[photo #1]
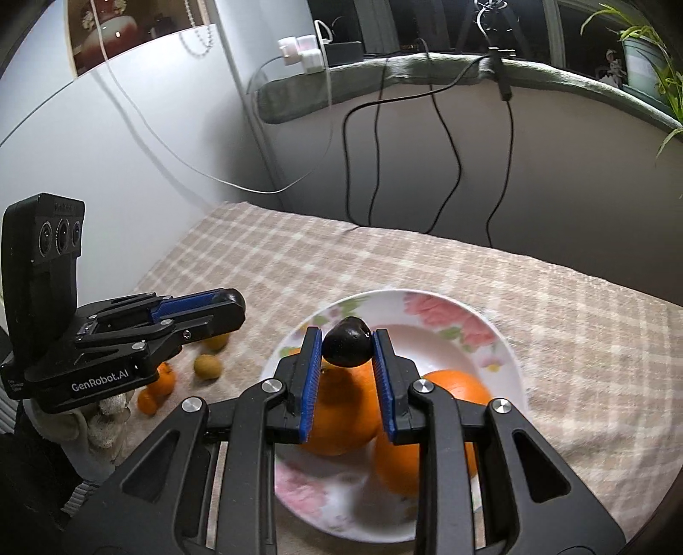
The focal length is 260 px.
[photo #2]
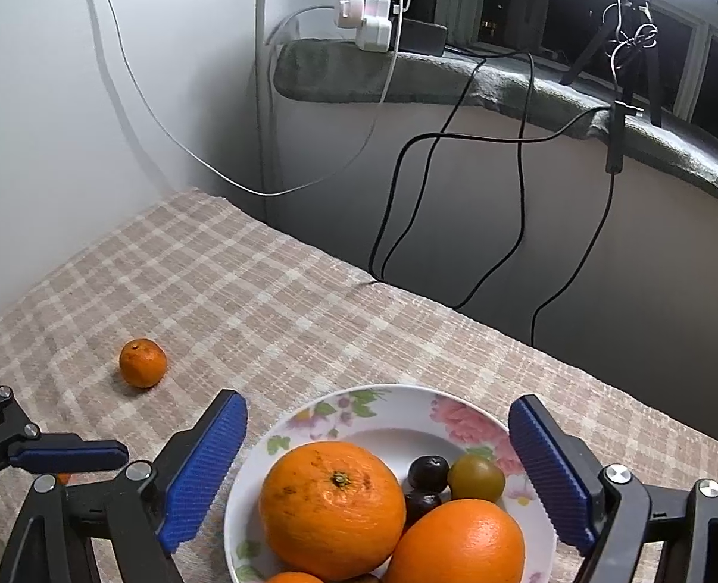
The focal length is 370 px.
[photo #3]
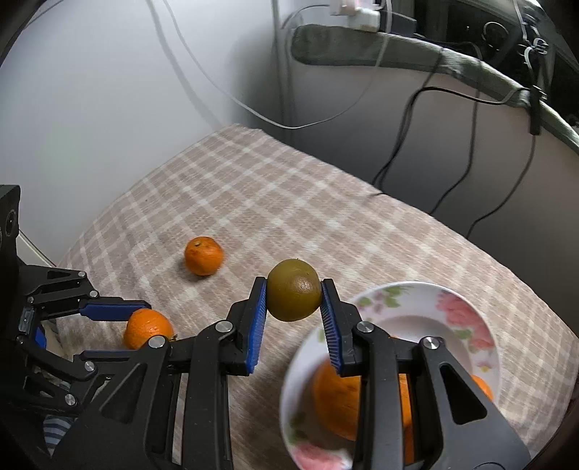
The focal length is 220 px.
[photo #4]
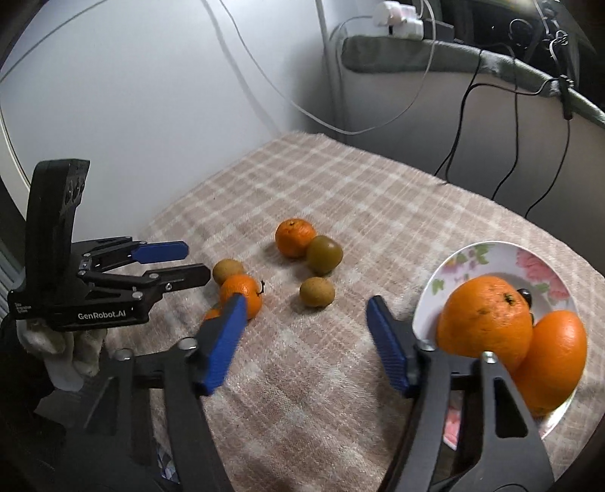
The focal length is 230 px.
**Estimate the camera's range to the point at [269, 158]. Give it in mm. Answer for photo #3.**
approximately 324 millimetres

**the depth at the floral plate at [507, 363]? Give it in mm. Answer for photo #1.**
approximately 137 millimetres

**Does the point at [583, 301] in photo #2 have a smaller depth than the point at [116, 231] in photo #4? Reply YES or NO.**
NO

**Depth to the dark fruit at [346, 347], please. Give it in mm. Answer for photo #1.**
approximately 108 millimetres

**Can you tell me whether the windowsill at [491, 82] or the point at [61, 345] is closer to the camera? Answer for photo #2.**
the point at [61, 345]

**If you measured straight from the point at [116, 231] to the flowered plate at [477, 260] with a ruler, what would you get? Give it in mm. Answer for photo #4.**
approximately 480 millimetres

